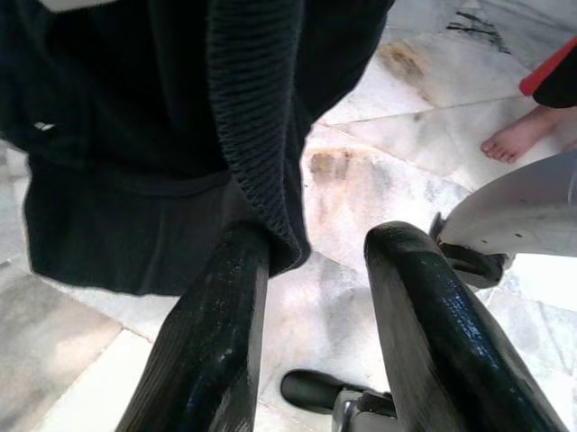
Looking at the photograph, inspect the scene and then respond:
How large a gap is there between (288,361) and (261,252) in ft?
2.080

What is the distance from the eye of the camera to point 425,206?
32.26 inches

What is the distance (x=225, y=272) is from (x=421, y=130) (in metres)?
0.932

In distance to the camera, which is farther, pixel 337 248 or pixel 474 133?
pixel 474 133

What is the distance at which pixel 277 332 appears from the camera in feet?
2.231

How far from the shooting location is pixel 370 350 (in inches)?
26.50

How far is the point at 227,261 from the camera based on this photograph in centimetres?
7.0

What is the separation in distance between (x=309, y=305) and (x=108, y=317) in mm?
373

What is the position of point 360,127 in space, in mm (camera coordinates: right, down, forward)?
(171, -220, 892)

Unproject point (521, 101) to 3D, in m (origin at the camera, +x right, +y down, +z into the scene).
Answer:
(0.623, -0.312, 0.972)

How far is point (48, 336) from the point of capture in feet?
2.111

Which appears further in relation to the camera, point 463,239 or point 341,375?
point 341,375

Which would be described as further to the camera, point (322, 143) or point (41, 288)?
point (322, 143)

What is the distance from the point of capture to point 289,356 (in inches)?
26.10

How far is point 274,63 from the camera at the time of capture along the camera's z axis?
65 mm

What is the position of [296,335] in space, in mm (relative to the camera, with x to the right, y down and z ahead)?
(10, 222, 678)

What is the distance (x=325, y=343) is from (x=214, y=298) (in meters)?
0.655

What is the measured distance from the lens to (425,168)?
864 mm

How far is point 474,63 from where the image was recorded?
1.007 m

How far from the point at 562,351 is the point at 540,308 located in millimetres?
90

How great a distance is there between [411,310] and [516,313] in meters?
0.846

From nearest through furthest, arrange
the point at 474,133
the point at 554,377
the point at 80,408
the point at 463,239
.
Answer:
the point at 463,239, the point at 80,408, the point at 554,377, the point at 474,133

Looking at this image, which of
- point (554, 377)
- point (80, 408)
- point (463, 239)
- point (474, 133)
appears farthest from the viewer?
point (474, 133)
